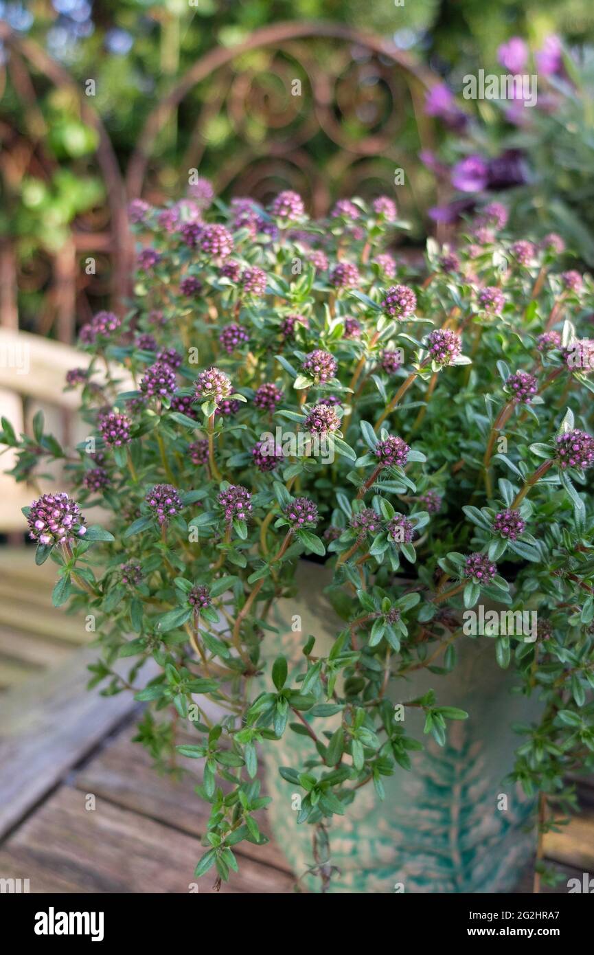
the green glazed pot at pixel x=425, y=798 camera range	0.482 m
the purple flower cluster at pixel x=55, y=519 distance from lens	0.399 m
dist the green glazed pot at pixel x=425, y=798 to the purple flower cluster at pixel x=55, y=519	0.206 m
